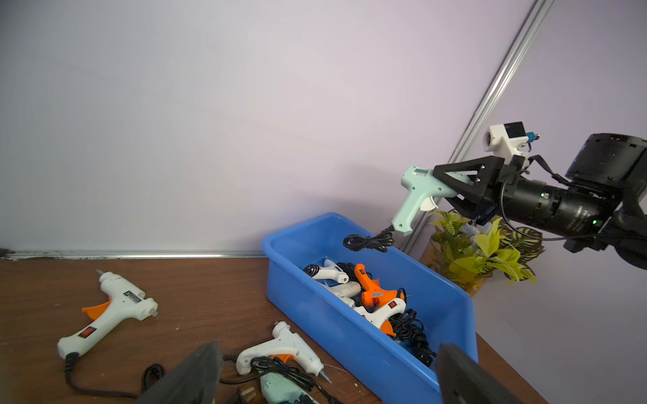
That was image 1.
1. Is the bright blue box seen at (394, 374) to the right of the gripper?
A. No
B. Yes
B
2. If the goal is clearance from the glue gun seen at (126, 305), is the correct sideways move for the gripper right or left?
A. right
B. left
A
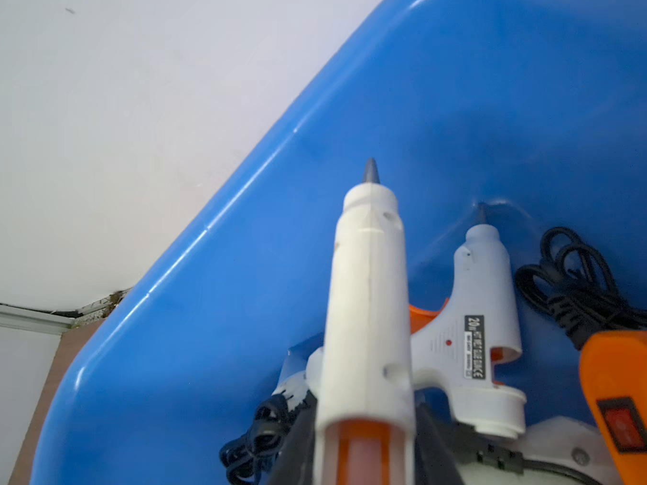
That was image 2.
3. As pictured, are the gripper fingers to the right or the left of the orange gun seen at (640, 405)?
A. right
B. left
B
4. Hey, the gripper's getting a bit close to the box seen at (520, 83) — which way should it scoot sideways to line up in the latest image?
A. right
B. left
A
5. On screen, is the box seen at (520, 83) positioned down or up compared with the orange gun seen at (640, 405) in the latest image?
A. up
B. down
A
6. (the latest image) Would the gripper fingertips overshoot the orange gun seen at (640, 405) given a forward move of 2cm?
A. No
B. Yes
B
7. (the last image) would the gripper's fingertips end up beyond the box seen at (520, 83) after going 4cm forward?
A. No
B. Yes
A
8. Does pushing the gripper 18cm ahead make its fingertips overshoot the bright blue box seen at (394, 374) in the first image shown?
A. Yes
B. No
A
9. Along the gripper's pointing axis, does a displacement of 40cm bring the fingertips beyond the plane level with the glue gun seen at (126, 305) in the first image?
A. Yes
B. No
A
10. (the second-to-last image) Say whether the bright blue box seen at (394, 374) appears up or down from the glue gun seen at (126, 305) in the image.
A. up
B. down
B
